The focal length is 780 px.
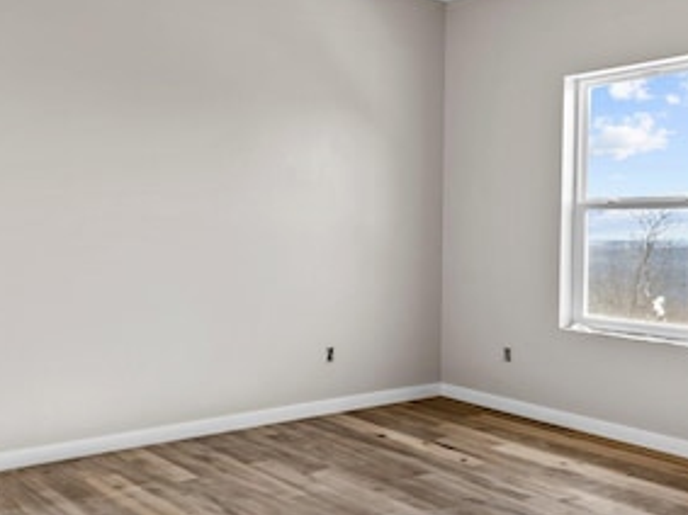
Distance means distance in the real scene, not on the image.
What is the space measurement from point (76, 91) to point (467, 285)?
299 cm

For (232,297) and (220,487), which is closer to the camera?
(220,487)

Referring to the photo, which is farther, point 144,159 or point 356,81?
point 356,81

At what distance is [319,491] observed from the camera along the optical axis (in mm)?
3617

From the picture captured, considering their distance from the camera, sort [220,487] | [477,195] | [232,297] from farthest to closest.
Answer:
[477,195], [232,297], [220,487]

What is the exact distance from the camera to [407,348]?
219 inches

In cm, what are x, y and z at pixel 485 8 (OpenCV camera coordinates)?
(95, -171, 537)

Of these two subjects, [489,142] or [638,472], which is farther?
[489,142]

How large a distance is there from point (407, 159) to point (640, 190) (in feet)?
5.00

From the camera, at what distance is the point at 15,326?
370 cm

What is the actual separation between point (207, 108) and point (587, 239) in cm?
245

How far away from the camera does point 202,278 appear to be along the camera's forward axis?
4419 millimetres

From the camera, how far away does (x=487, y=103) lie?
537 cm

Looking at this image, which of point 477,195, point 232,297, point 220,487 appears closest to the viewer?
point 220,487

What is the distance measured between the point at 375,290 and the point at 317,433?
1.15 metres

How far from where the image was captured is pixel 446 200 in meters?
5.69

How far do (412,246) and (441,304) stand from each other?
1.66 ft

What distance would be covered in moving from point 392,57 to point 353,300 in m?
1.69

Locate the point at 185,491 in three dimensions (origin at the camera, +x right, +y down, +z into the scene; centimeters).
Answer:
(-73, 106, 353)

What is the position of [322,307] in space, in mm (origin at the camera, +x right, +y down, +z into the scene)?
(-157, 316, 5048)

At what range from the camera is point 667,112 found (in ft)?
15.1

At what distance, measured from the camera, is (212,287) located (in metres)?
4.47

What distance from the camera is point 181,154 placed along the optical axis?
4.29m
